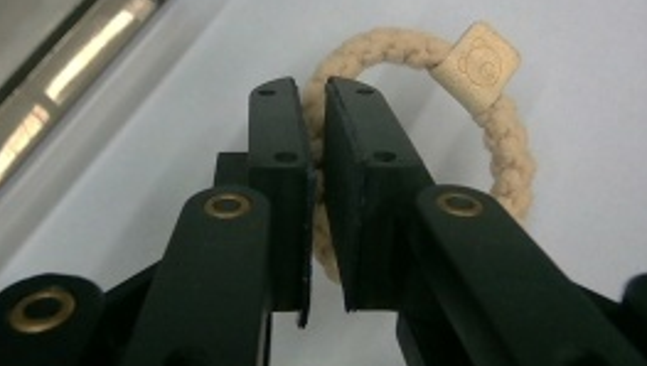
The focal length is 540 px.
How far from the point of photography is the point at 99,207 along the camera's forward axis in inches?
5.42

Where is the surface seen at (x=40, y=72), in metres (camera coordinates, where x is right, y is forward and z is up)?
(-0.066, 0.116, 0.026)

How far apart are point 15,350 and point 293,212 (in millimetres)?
42

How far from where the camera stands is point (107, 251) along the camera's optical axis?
0.135 m

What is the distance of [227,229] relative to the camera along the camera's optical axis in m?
0.070

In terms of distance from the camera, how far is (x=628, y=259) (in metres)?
0.147

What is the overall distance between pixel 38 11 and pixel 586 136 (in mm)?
159

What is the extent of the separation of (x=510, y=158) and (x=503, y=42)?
0.023 metres

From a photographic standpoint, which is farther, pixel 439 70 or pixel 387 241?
pixel 439 70

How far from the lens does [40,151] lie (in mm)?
139

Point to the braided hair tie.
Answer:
[505, 138]

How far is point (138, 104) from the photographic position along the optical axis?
0.473ft

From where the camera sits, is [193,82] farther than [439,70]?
Yes

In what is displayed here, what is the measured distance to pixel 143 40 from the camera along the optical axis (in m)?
0.148

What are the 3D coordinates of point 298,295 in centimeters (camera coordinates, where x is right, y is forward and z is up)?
(-0.4, 8.6, -1.8)

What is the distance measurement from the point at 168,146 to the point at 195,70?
0.93 inches

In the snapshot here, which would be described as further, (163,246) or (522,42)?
(522,42)

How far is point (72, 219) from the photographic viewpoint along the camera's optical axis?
5.36 inches
